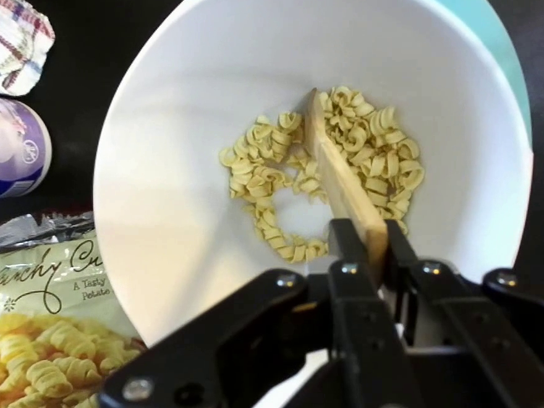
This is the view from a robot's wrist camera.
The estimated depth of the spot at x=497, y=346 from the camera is 8.7 cm.
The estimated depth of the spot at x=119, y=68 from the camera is 48.4 cm.
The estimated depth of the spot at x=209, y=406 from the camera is 8.6 cm.
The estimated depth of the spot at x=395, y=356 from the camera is 8.5 cm.
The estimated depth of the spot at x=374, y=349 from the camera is 8.7 cm.
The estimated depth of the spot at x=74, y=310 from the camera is 45.4 cm.
